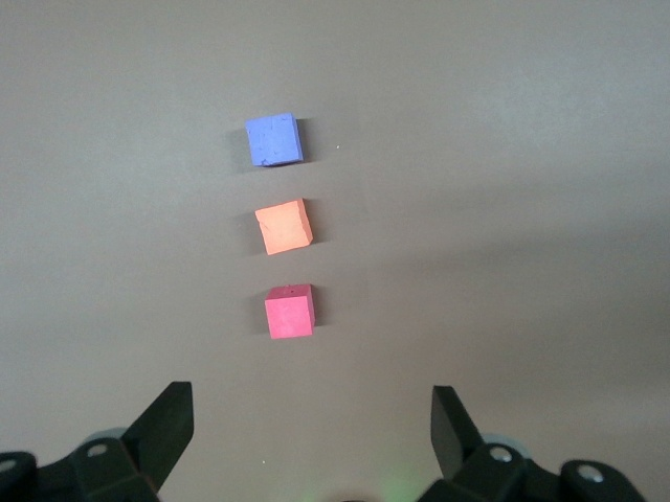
In the plane perpendicular to the gripper's axis, the tool must move to align with the orange block at [285, 226] by 6.1 centimetres left and 6.8 centimetres up.
Laterally, the purple-blue cube at [275, 140] lies away from the gripper tips by 7.1 centimetres left.
The side of the gripper that the pinkish-red cube at [289, 313] is on is the left.
